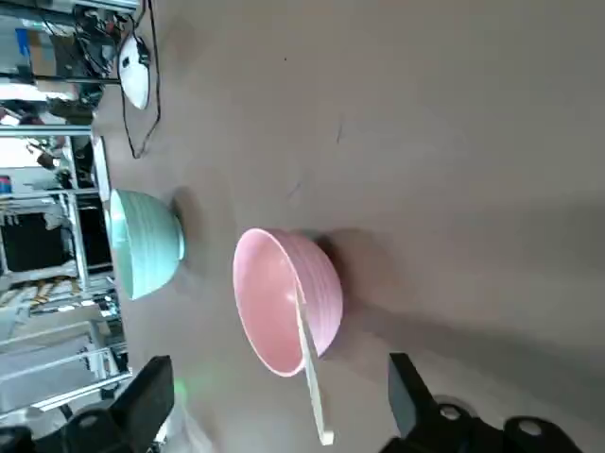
how far is the pink bowl at x=276, y=260 away from the gripper tips
=> Something like 0.186 metres.
